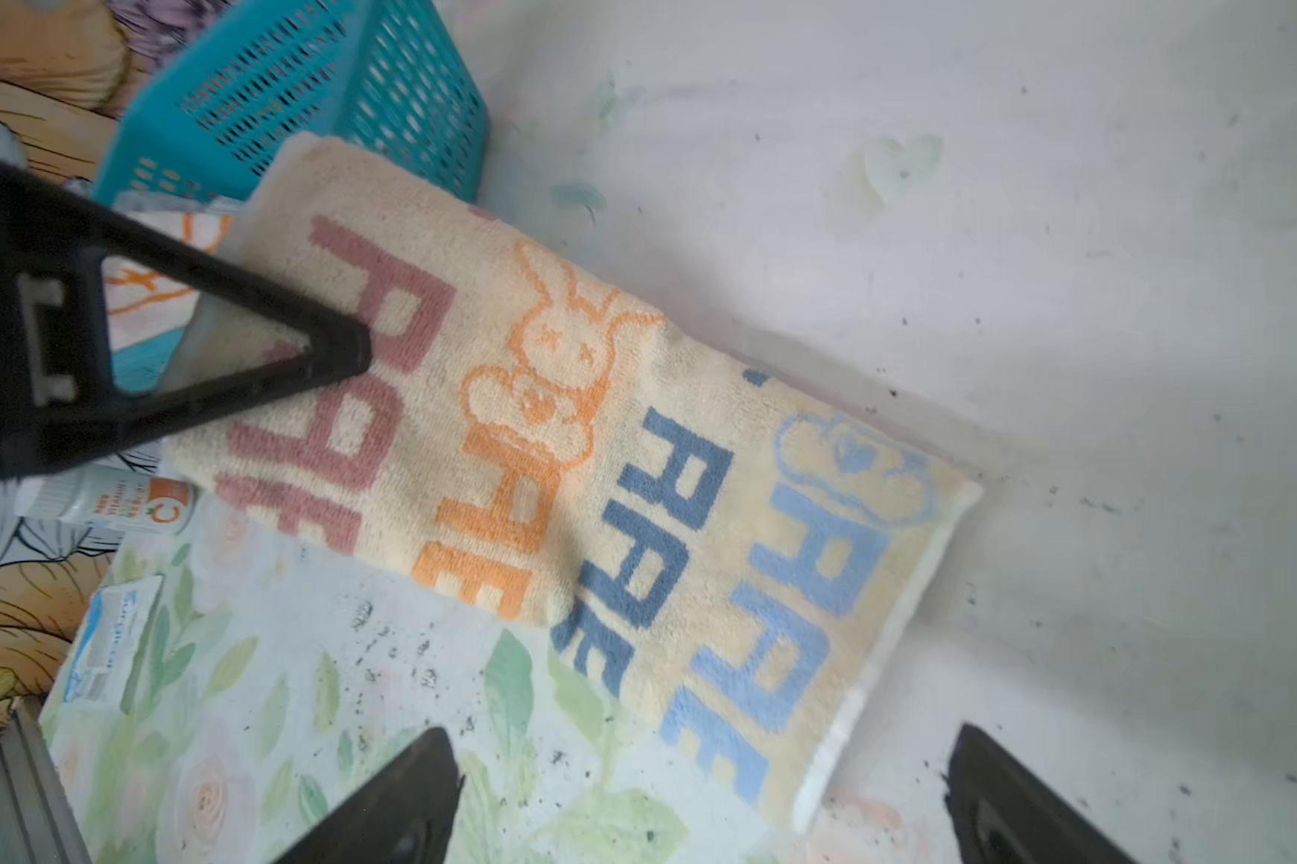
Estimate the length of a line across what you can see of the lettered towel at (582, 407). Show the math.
Actual size ≈ 12.6 cm
Opposite edges: (476, 604), (641, 301)
Size in the image = √((641 − 476)² + (604 − 301)²) = 345 px
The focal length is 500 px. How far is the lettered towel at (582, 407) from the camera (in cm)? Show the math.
Depth = focal length × actual size / size in the image = 500 × 12.6 / 345 = 18.3 cm
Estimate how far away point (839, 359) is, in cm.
20.9
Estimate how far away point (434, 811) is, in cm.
8.5
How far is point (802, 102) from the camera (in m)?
0.25
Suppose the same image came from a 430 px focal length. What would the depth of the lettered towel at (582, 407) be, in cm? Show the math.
Depth = focal length × actual size / size in the image = 430 × 12.6 / 345 = 15.7 cm
